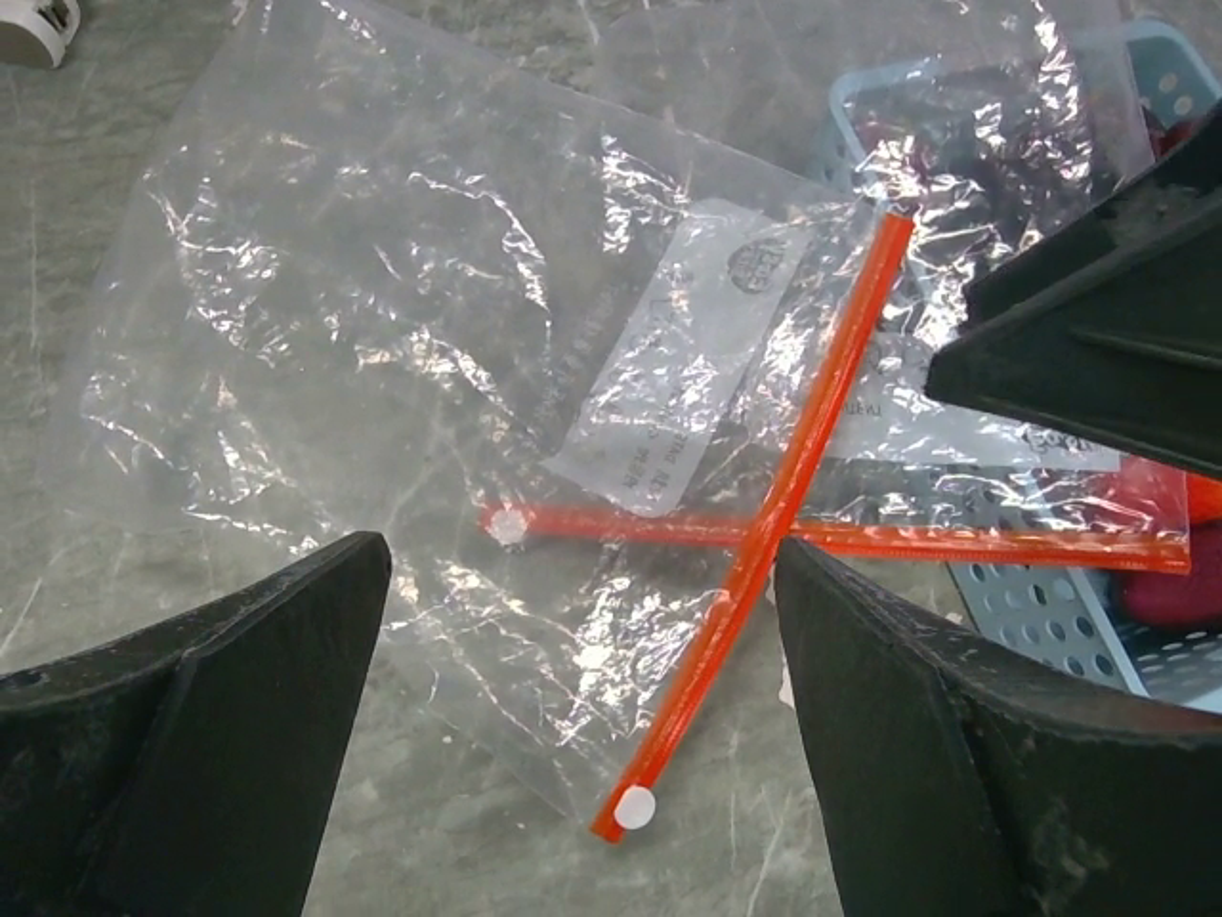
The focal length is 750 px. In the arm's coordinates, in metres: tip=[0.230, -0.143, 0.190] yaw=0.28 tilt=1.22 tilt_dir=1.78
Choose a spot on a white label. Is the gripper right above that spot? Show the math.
White label: pixel (663, 390)
Where the gripper would land: (537, 651)
Offset right in the image ~ 0.044 m
Offset up in the image ~ 0.100 m
Image right, in the arm's axes = (cos(yaw), sin(yaw)) = (cos(0.28), sin(0.28)) = (0.961, 0.276)
Image up, in the arm's axes = (-sin(yaw), cos(yaw)) = (-0.276, 0.961)
Move = offset right * image right + offset up * image up = 0.044 * (0.961, 0.276) + 0.100 * (-0.276, 0.961) = (0.015, 0.108) m
Goal = tip + move = (0.230, -0.143) + (0.015, 0.108) = (0.245, -0.035) m
Length of the move = sqrt(0.015**2 + 0.108**2) = 0.109 m
Lined up (within 0.02 m)? 0.109 >= 0.02, so no
